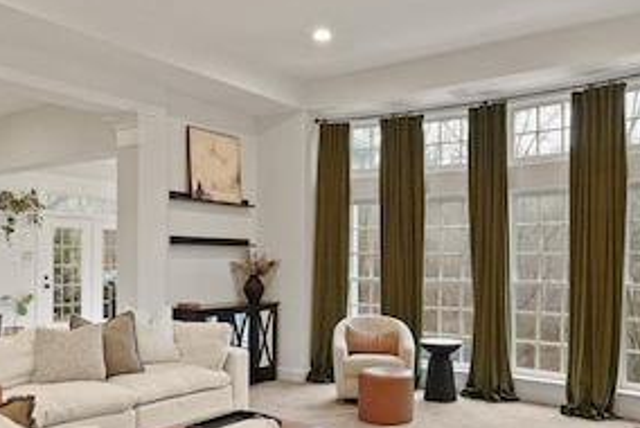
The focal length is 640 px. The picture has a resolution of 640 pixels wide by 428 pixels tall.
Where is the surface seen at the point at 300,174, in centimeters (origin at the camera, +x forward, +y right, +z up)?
(665, -20, 38)

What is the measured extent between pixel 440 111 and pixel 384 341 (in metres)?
2.27

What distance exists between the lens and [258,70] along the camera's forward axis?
19.9ft

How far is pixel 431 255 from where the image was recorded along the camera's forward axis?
633 cm

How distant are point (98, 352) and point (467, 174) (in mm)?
3633

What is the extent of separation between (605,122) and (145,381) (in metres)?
4.06

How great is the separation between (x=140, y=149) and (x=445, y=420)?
3.41 m

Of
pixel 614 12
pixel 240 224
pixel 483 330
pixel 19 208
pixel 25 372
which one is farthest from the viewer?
pixel 19 208

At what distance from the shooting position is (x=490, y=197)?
577 centimetres

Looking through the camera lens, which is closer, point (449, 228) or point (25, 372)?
point (25, 372)

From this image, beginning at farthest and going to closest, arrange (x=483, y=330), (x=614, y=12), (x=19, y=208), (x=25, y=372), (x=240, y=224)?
(x=19, y=208) → (x=240, y=224) → (x=483, y=330) → (x=614, y=12) → (x=25, y=372)

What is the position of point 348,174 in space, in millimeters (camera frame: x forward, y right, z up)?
(6541, 284, 378)

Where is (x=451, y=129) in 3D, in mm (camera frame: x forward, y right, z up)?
(6325, 1282, 799)

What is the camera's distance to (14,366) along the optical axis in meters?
4.00

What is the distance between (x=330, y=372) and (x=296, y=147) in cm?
235

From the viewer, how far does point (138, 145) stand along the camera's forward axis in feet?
18.3

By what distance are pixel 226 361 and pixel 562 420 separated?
272 centimetres

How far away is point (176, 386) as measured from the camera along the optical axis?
4.33 meters

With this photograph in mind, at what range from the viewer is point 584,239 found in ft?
17.2

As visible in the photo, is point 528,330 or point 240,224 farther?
point 240,224

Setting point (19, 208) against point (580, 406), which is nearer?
point (580, 406)

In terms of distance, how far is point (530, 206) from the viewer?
578cm

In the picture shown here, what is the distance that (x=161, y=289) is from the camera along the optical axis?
560cm
